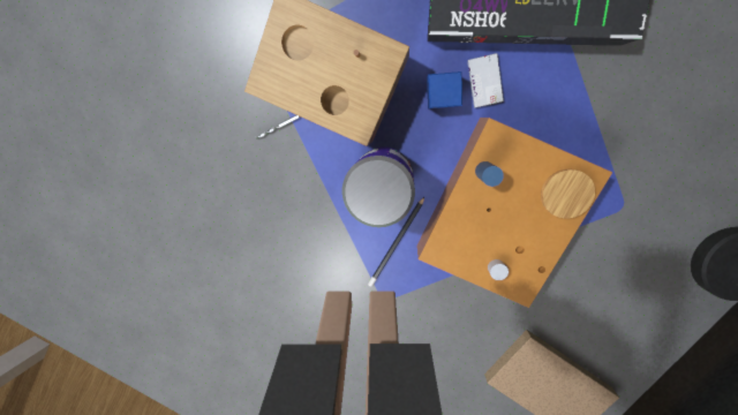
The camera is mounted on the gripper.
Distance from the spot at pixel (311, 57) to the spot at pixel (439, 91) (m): 0.143
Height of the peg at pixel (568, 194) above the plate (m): 0.007
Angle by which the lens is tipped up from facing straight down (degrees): 15
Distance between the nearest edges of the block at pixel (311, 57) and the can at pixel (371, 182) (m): 0.008
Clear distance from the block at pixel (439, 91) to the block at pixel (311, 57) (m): 0.029
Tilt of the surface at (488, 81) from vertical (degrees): 90
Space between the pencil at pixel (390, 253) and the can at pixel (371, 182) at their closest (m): 0.018
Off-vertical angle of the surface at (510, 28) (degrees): 90
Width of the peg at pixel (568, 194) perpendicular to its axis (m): 0.054
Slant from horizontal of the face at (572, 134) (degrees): 0
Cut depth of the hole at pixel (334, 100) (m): 0.019
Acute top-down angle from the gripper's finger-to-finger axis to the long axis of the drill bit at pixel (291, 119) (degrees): 24
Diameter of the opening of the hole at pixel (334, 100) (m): 0.031
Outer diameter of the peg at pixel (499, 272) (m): 0.020
